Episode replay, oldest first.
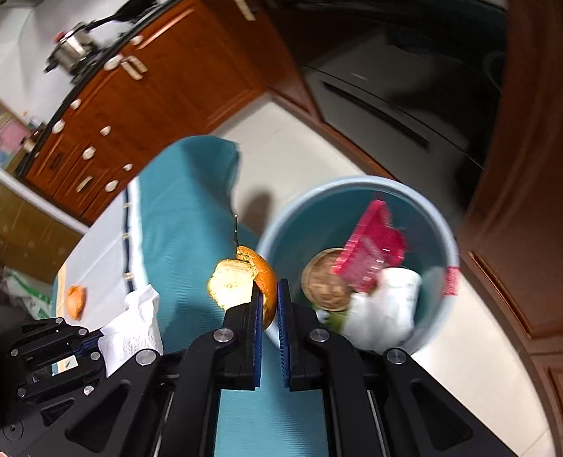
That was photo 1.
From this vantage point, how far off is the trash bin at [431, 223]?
Somewhere near 9.9 inches.
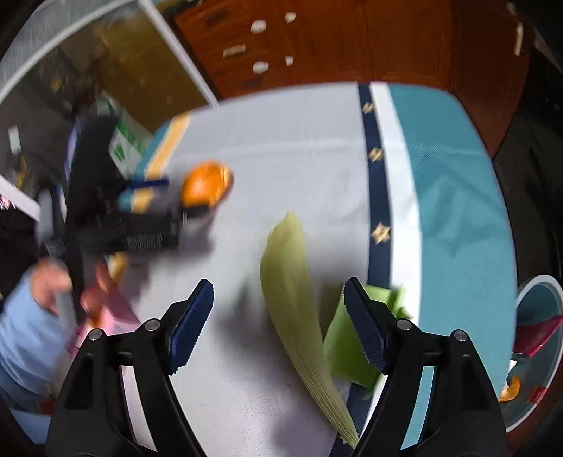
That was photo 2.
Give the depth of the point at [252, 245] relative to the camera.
I'd say 8.1 inches.
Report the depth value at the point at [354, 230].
Looks like 7.1 inches.
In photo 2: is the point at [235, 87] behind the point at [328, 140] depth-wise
Yep
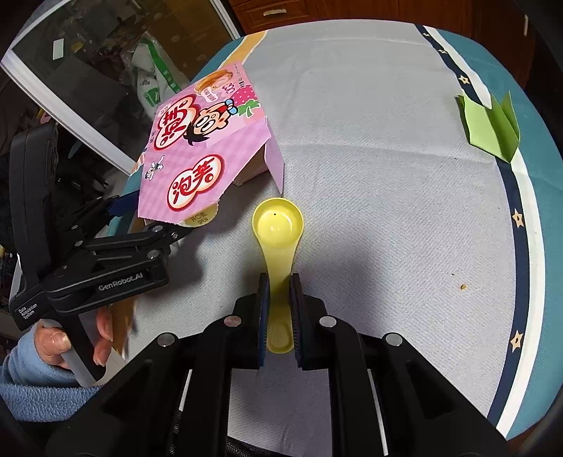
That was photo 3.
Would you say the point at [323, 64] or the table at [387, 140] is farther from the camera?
It would be the point at [323, 64].
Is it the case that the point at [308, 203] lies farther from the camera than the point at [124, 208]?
Nope
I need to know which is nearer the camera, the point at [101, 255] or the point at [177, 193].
The closer one is the point at [101, 255].
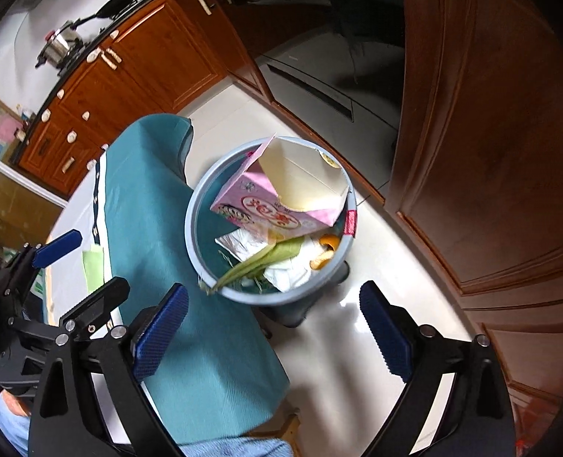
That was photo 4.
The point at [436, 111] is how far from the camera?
That's 8.0 inches.
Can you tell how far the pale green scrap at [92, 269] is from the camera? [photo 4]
Close to 10.0 inches.
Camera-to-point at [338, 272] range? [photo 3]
Somewhere near 5.0 inches.
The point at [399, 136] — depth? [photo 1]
Somewhere near 17.8 inches.
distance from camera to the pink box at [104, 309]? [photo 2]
The depth is 7.1 inches.
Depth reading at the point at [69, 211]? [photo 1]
That's 40.5 inches.
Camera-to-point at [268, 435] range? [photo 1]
About 6.3 inches.
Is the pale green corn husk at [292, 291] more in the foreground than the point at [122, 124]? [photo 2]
Yep
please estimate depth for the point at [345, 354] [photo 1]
Around 2.7 inches.
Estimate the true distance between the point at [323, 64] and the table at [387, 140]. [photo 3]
Roughly 6.1 inches in a straight line.
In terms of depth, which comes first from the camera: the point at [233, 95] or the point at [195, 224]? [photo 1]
The point at [195, 224] is in front.
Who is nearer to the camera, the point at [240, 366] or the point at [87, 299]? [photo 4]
The point at [87, 299], I think.
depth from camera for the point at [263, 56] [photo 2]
About 31.2 inches.
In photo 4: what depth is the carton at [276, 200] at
It's roughly 9.1 inches from the lens.
